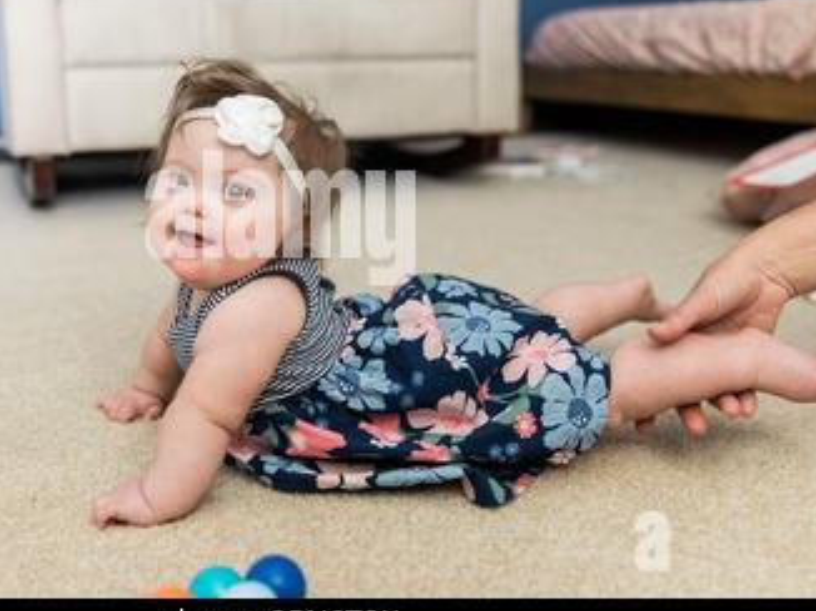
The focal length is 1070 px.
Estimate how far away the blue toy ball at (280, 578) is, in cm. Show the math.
Edges: (251, 563), (306, 595)
Actual size ≈ 3.2 cm
Apparent size = sqrt((306 - 251)^2 + (595 - 563)^2) = 64 px
Depth = focal length * actual size / apparent size = 1070 * 3.2 / 64 = 53.5 cm
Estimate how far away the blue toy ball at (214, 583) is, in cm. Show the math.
Edges: (188, 582), (239, 580)
Actual size ≈ 2.6 cm
Apparent size = sqrt((239 - 188)^2 + (582 - 580)^2) = 51 px
Depth = focal length * actual size / apparent size = 1070 * 2.6 / 51 = 54.5 cm
